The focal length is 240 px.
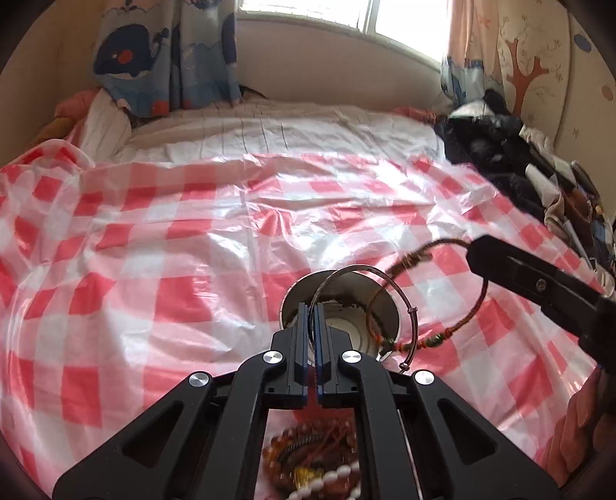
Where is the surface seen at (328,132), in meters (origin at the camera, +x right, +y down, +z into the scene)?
(0.065, -0.348, 0.640)

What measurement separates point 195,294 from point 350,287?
0.152 m

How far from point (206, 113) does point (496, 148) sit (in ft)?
3.058

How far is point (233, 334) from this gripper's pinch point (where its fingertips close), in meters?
0.101

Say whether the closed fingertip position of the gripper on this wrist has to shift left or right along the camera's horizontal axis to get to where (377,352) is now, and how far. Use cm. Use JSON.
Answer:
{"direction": "right", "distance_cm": 6.3}

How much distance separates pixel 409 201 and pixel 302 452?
16.33 inches

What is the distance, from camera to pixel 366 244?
30.7cm

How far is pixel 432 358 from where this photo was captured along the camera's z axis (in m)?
0.187

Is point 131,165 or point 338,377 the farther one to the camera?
point 131,165

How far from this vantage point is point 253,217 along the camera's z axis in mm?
312

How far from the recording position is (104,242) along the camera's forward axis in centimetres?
23.5

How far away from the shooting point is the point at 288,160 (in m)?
0.446

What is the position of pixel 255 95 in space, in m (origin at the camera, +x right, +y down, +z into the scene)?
(-0.203, -0.616, 0.786)

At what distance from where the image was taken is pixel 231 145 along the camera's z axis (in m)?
0.536

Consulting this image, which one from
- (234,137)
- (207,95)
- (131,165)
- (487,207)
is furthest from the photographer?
(207,95)

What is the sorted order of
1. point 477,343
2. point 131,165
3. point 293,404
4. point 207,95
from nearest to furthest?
point 293,404 → point 477,343 → point 131,165 → point 207,95

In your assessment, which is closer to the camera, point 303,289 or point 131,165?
point 303,289

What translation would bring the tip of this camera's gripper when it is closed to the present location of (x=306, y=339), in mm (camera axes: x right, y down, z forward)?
(0, 2, -38)

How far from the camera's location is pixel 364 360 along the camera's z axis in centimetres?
7.6

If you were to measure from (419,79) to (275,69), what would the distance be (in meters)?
0.766

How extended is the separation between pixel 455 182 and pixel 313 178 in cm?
35.2

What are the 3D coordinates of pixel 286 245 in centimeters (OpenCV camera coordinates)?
(-2.4, -0.6, 29.0)

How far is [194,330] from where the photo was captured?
0.607 ft

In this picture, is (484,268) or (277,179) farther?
(277,179)

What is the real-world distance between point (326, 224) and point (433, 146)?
697 mm

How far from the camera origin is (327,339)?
93mm

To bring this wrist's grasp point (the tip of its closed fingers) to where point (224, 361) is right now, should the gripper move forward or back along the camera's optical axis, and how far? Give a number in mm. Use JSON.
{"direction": "forward", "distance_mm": 43}
